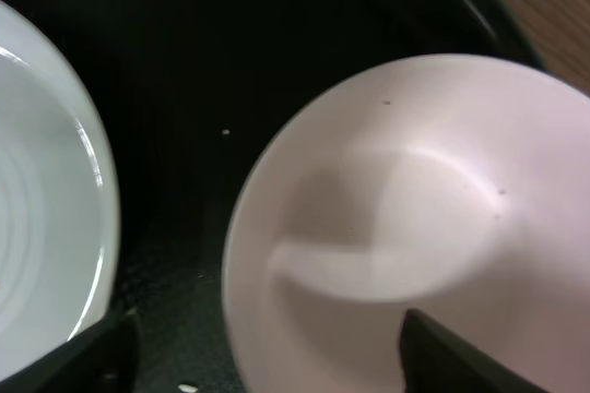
1. Camera view: the shallow black tray at x=196, y=67 left or right of the gripper?
left
2. In the tool frame, what is the left/right and up/down move toward the white round plate at x=428, y=200 in metres?
0.064 metres right / 0.012 metres up
3. find the forward offset of the shallow black tray at x=196, y=67 from the fingertips along the gripper's axis
Answer in metres.
0.083 metres
4. What's the forward offset of the white round plate at x=428, y=200 from the fingertips along the tool axis in metres?
0.054 metres
